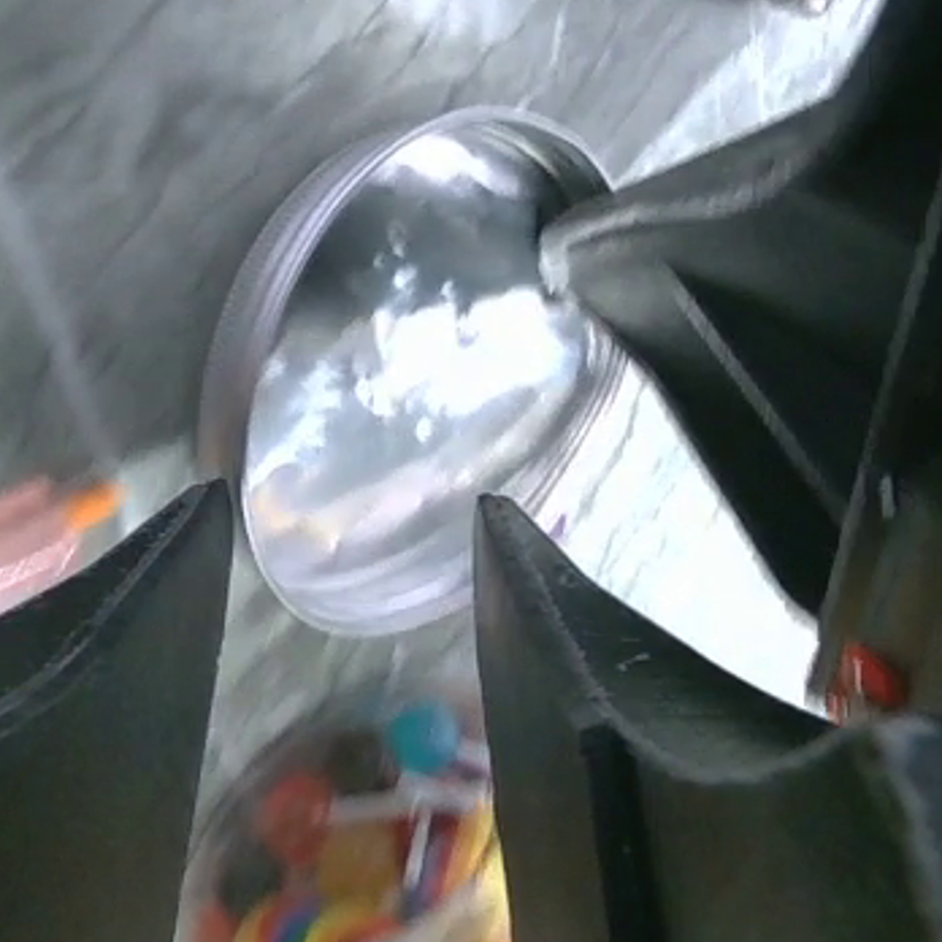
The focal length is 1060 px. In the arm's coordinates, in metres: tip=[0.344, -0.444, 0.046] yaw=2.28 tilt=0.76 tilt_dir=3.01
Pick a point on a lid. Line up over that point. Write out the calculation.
Lid: at (399, 369)
Going straight down, the gripper lands at: (262, 446)
Offset right in the picture ≈ 0.026 m
Offset up in the picture ≈ 0.008 m
Picture right, in the arm's axes = (cos(yaw), sin(yaw)) = (cos(2.28), sin(2.28)) = (-0.651, 0.759)
Picture up, in the arm's axes = (-sin(yaw), cos(yaw)) = (-0.759, -0.651)
Move = offset right × picture right + offset up × picture up = 0.026 × (-0.651, 0.759) + 0.008 × (-0.759, -0.651) = (-0.023, 0.015) m
Goal = tip + move = (0.344, -0.444) + (-0.023, 0.015) = (0.321, -0.429) m
Distance to move = √((-0.023)² + 0.015²) = 0.027 m
Lined up before the move (within 0.02 m)? 0.027 ≥ 0.02, so no
